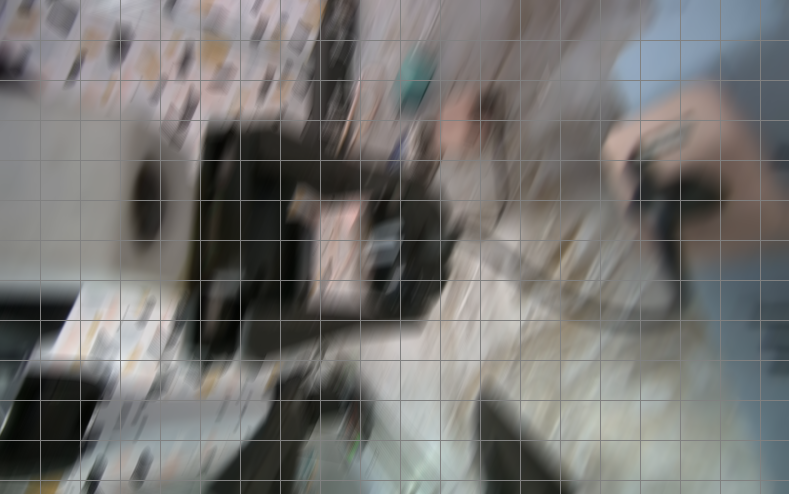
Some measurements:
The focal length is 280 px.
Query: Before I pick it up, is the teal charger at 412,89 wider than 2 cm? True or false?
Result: true
